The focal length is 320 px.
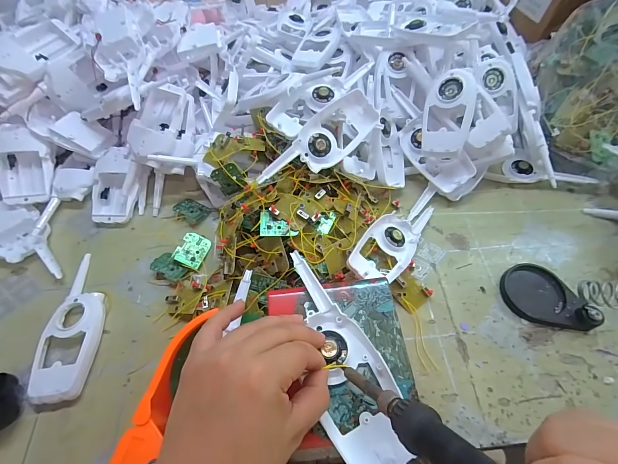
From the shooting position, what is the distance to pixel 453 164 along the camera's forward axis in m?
0.423

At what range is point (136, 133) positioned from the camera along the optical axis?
0.412 m

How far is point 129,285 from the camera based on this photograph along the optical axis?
38.2 centimetres

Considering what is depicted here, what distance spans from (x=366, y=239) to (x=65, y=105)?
44.3cm

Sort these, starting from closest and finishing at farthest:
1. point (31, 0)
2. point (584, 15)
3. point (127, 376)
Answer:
point (127, 376), point (584, 15), point (31, 0)

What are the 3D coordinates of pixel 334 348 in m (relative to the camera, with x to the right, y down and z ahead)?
(0.019, 0.088, 0.238)

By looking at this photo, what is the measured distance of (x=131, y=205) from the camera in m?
0.426

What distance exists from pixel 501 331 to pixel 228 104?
415 mm

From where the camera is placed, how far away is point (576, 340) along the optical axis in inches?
13.20

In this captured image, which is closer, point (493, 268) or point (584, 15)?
point (493, 268)

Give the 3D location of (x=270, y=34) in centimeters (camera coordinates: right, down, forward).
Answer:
(-6.6, -33.7, 54.1)

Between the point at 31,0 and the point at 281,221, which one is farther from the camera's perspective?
the point at 31,0

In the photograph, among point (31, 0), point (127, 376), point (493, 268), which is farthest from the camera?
point (31, 0)

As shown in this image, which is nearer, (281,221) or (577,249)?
(281,221)

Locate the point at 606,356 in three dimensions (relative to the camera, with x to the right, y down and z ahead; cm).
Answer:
(30.5, 12.7, 32.5)

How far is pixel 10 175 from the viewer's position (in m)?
0.419

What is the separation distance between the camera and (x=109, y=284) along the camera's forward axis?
386mm

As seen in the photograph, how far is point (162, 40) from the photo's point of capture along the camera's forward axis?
44.4cm

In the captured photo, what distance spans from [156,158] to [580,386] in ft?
1.729

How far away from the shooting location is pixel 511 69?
0.437 m

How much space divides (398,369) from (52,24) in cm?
60.6

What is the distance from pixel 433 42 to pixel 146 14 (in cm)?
39.0

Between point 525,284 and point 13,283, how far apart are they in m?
0.608
